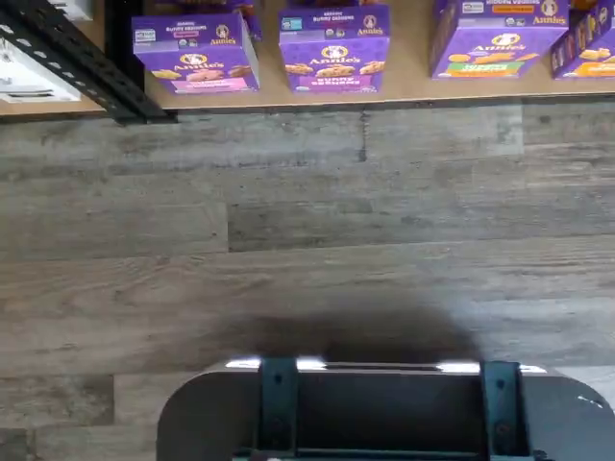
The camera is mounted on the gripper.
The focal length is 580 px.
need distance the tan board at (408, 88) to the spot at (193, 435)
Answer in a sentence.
In the real scene, the tan board at (408, 88) and the spot at (193, 435) are separated by 60.2 centimetres, point to point.

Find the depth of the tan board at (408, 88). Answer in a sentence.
The tan board at (408, 88) lies at roughly 91.5 centimetres from the camera.

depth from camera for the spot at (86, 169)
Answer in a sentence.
Looking through the camera, the spot at (86, 169) is about 99.8 centimetres away.

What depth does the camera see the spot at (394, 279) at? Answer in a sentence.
In this image, the depth of the spot at (394, 279) is roughly 95.9 centimetres.

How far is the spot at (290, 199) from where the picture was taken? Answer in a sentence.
In camera coordinates, the spot at (290, 199) has a depth of 97.8 centimetres.

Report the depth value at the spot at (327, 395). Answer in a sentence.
The range from the camera to the spot at (327, 395) is 63.0 centimetres.

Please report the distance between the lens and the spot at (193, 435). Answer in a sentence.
From the viewpoint of this photo, the spot at (193, 435) is 62.6 centimetres away.

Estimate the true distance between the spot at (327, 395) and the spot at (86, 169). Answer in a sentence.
Between the spot at (327, 395) and the spot at (86, 169), the distance is 61.9 centimetres.

